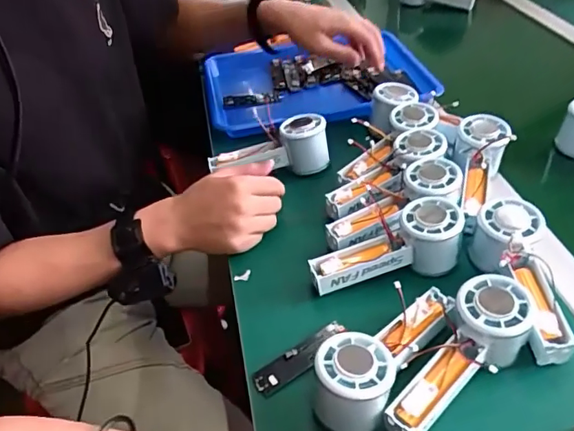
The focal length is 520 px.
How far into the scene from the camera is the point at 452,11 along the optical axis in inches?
43.56

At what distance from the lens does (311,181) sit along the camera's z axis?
0.643 metres

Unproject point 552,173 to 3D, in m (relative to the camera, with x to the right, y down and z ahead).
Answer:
(0.356, -0.056, 0.707)

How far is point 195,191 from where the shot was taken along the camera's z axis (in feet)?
1.818

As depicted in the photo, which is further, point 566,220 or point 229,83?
point 566,220

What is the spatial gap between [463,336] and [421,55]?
3.299 feet

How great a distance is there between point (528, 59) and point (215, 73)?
1034 millimetres

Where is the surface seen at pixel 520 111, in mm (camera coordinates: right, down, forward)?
(705, -314, 1595)

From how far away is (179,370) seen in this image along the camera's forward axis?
0.662 metres

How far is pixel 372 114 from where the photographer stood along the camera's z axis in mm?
719

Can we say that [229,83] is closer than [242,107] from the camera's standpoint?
No

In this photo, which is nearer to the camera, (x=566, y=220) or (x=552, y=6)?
(x=566, y=220)

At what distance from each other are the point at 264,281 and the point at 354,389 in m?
0.188

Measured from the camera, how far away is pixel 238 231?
53.1 centimetres

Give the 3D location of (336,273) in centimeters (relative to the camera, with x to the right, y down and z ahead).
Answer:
(4.7, 5.5, 49.2)

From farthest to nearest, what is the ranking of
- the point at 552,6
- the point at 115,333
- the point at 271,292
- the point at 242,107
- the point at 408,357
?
1. the point at 552,6
2. the point at 242,107
3. the point at 115,333
4. the point at 271,292
5. the point at 408,357

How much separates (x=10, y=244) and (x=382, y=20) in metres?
1.321

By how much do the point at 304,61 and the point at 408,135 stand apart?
327mm

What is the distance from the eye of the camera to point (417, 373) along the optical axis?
0.401 m

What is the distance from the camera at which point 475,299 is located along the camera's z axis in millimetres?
421

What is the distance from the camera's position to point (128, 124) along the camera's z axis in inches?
30.34

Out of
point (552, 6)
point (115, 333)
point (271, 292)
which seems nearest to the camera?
point (271, 292)

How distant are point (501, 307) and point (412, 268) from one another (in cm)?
11.3
